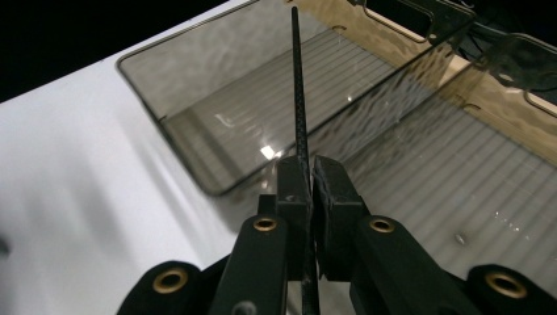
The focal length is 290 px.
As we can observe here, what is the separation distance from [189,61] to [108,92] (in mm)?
124

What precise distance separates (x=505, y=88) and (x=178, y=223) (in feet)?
0.98

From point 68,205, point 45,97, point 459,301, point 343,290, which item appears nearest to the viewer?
point 459,301

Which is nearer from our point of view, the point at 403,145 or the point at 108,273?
the point at 108,273

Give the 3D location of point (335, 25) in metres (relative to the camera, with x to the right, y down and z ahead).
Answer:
(0.071, -0.163, 0.352)

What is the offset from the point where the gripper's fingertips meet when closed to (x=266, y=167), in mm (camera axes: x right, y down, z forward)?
(-16, -1, 52)

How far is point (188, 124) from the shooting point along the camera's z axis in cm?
28.5

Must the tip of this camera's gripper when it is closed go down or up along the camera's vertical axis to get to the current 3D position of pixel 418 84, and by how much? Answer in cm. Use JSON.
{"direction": "up", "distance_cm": 7.0}

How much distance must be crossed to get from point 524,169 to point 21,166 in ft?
1.49

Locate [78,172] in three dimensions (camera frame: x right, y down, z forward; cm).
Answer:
(-18.8, 1.4, 26.7)

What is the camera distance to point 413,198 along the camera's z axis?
227 mm

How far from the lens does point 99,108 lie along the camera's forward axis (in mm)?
310

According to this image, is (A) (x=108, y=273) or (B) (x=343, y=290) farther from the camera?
(A) (x=108, y=273)

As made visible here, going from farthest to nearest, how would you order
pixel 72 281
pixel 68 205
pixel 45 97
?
pixel 45 97, pixel 68 205, pixel 72 281

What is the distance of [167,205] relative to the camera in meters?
0.24

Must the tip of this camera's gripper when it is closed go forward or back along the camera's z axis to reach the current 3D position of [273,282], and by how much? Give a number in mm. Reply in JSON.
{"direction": "back", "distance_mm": 61}

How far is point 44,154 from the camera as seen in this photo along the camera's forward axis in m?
0.28

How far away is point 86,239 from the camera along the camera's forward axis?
23.0cm

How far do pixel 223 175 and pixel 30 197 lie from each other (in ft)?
0.58

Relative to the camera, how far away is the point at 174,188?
24.9 centimetres

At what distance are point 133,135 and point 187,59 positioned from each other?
9.5 cm

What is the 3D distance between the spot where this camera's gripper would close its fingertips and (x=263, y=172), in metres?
0.06

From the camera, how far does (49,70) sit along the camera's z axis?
359 mm

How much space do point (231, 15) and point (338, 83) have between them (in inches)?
4.94

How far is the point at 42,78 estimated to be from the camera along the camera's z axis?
35.4 cm

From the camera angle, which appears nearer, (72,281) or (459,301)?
(459,301)

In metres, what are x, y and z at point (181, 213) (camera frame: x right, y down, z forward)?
(-0.080, 0.046, 0.236)
